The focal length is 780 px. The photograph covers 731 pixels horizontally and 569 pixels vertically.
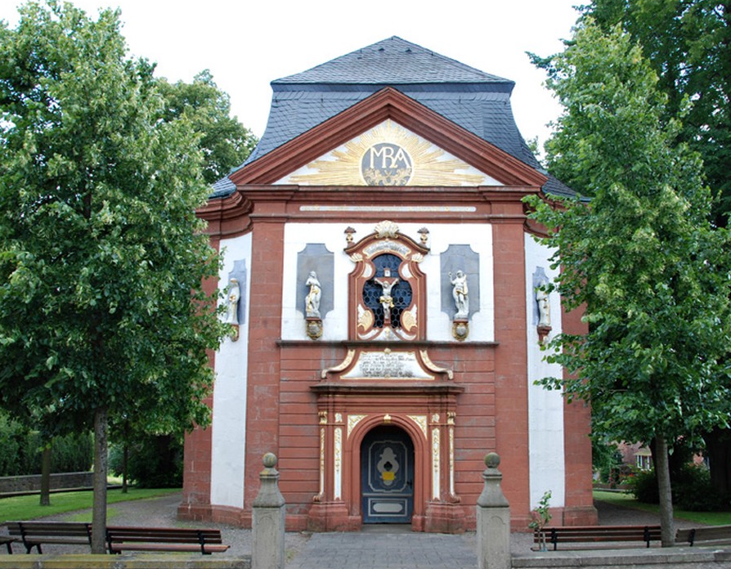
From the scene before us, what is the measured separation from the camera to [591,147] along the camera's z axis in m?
12.6

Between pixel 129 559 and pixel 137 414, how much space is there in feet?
10.5

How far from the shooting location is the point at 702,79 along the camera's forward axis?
799 inches

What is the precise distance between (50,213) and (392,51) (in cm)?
1538

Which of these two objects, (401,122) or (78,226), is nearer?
(78,226)

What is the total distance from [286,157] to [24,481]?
21868 millimetres

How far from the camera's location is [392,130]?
19465 millimetres

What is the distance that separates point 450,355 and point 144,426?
8.19 meters

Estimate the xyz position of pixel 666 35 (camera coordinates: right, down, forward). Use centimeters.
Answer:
(810, -669, 2100)

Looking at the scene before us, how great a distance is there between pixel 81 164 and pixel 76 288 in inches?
77.3

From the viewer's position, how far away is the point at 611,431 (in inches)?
494

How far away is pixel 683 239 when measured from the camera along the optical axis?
12.2m

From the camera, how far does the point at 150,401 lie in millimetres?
12326

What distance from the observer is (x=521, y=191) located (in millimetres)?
18952

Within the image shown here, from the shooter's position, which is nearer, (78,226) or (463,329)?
(78,226)

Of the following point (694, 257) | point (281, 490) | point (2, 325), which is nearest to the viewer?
point (2, 325)

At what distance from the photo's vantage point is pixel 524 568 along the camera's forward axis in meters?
9.67

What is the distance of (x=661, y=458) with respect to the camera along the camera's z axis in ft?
40.3

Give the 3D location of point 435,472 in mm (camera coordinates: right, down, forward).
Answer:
(1594, 4296, 17757)

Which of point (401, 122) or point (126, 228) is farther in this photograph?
point (401, 122)

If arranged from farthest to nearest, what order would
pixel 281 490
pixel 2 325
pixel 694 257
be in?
pixel 281 490 → pixel 694 257 → pixel 2 325

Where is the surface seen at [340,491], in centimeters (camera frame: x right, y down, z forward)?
(-56, 470, 1767)

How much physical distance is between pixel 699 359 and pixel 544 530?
3.57 meters
